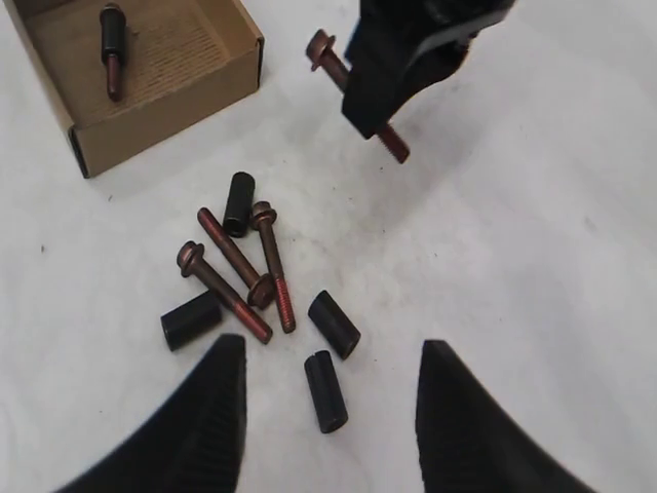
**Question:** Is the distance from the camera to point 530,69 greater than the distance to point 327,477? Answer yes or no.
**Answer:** Yes.

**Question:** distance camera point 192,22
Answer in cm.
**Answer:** Around 39.0 cm.

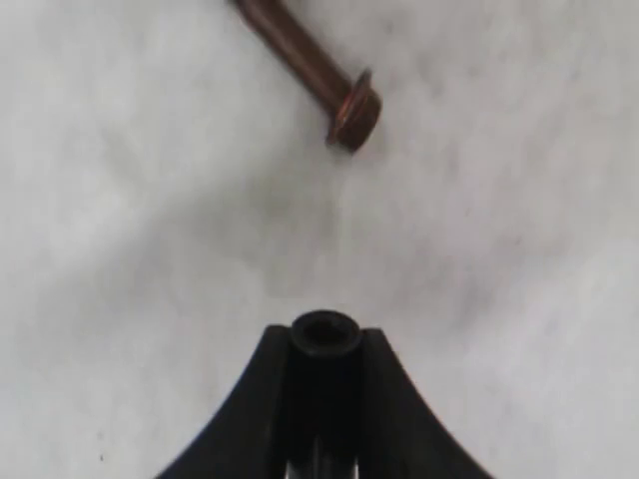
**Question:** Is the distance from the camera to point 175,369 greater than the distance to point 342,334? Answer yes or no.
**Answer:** Yes.

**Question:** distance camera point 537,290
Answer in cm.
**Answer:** Around 19.8 cm.

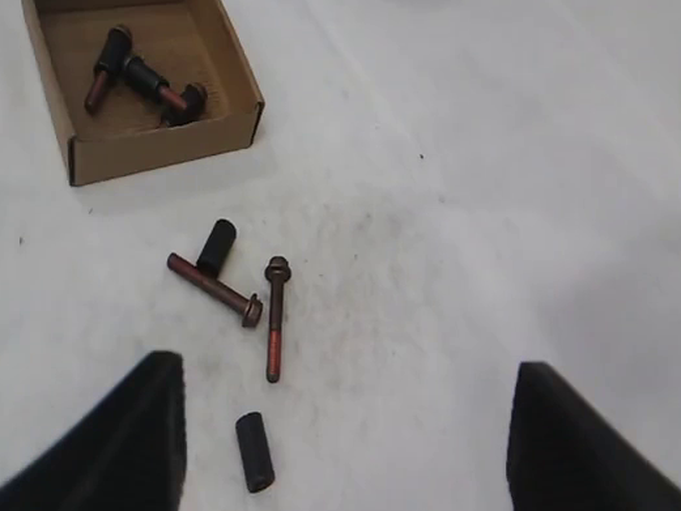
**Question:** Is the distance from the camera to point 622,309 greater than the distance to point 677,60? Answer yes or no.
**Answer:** No.

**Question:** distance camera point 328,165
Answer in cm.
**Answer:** Around 48.8 cm.

